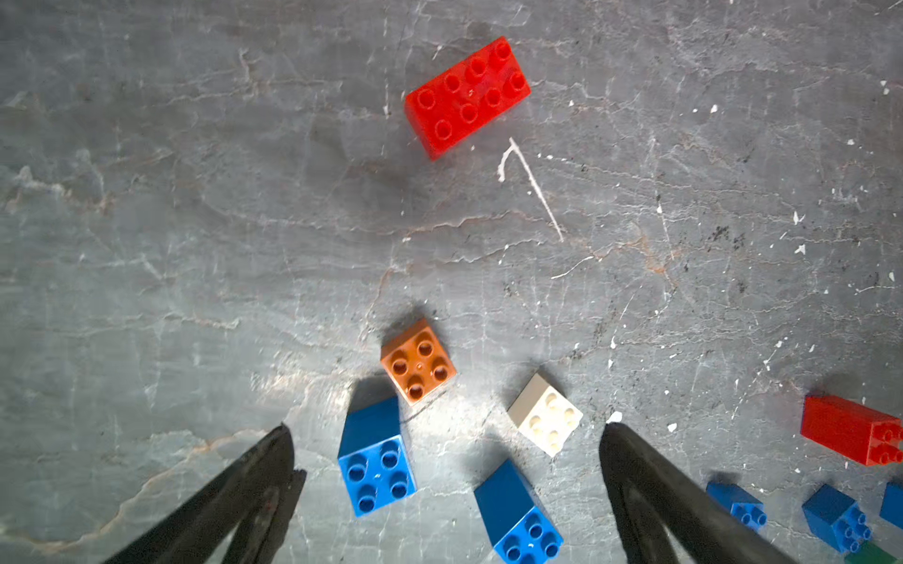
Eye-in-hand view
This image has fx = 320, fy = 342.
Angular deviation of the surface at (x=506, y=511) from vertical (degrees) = 2°
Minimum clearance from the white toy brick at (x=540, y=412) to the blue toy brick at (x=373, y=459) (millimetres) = 65 mm
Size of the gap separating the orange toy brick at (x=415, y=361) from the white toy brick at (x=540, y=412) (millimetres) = 49 mm
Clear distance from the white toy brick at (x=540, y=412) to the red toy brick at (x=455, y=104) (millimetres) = 137 mm
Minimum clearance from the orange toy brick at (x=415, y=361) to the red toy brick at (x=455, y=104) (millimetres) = 81 mm
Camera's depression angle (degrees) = 76°
